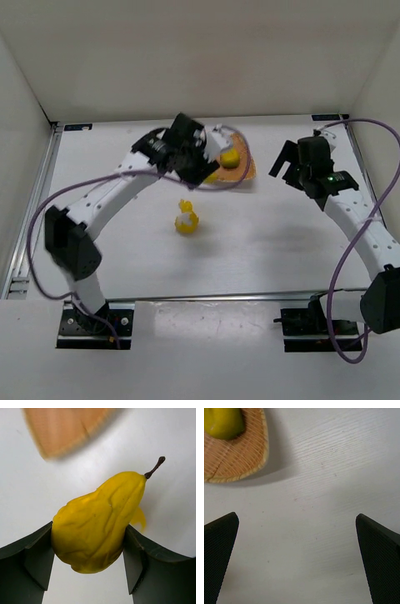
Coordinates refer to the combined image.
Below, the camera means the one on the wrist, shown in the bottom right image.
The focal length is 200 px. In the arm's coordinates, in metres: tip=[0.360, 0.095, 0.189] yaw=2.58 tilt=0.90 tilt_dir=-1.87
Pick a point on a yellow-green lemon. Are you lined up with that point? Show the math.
Yellow-green lemon: at (219, 416)
Where the gripper would land if it went straight down: (335, 504)
Gap right in the image ~ -0.165 m
Gap up in the image ~ 0.131 m
Image right, in the arm's axes = (cos(yaw), sin(yaw)) = (cos(2.58), sin(2.58)) = (-0.846, 0.533)
Image up, in the arm's axes = (-sin(yaw), cos(yaw)) = (-0.533, -0.846)
Move = gap right * image right + gap up * image up = -0.165 * (-0.846, 0.533) + 0.131 * (-0.533, -0.846) = (0.070, -0.199) m
Target = tip + move = (0.360, 0.095) + (0.070, -0.199) = (0.430, -0.104) m
Length of the move = sqrt(0.070**2 + (-0.199)**2) = 0.211 m
Lined up (within 0.02 m)? 0.211 >= 0.02, so no
